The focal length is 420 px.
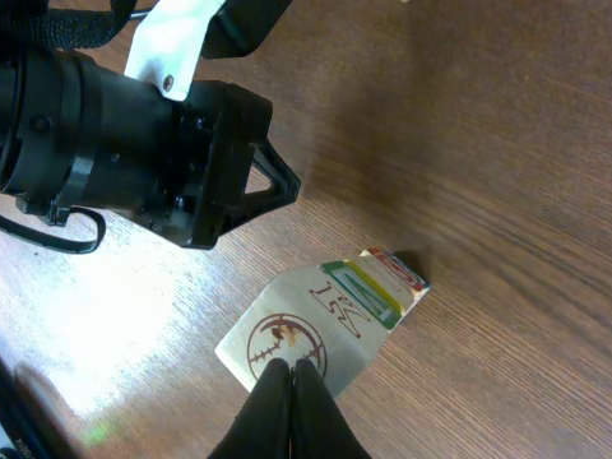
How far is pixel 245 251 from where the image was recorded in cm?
28.2

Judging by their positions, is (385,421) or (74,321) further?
(74,321)

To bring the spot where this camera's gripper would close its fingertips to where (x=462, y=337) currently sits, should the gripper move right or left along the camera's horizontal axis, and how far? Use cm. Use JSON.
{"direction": "right", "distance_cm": 8.7}

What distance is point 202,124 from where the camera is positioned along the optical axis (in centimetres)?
16.1

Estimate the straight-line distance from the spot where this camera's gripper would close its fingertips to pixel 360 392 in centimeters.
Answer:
16.5

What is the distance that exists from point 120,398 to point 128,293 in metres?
0.08

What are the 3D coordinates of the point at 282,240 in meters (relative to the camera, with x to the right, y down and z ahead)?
(-0.016, 0.007, 0.271)

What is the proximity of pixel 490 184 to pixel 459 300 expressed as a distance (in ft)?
0.21

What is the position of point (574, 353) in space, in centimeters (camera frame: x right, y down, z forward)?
(12.9, 6.0, 20.3)

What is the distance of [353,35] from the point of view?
0.26 metres

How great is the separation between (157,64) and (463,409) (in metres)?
0.23

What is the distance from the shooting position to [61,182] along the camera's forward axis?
0.475 feet

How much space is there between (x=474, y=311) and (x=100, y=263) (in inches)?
11.30

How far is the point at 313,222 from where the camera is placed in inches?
10.36

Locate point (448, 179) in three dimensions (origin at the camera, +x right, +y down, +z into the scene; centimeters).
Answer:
(7.9, -2.8, 23.2)

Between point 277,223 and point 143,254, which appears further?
point 143,254

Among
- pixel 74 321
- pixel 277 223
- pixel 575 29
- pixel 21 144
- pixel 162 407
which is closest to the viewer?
pixel 21 144

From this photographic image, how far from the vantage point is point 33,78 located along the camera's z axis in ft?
0.43

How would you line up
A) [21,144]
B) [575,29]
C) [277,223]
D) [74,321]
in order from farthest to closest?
[74,321]
[277,223]
[575,29]
[21,144]

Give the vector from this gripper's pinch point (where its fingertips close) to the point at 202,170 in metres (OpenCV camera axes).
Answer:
(-0.036, -0.057, 0.064)

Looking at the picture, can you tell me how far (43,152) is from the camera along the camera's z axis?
0.13m

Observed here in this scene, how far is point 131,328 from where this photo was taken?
32.0 cm

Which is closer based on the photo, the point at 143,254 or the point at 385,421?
the point at 385,421

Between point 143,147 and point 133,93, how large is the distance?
22 millimetres

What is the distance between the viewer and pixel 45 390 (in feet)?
1.18

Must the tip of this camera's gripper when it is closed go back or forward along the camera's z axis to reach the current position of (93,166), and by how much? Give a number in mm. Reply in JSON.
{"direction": "forward", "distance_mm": 53}

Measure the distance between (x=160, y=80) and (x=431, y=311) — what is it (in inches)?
7.06
